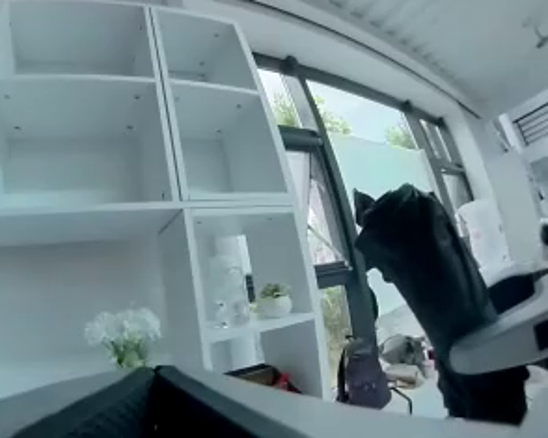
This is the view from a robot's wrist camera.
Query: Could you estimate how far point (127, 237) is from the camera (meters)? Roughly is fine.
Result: Point (127, 237) lies at roughly 0.64 meters from the camera.
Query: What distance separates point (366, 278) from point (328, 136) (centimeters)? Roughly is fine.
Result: As the crow flies, point (366, 278) to point (328, 136) is 97 centimeters.
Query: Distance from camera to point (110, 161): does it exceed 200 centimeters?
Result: no
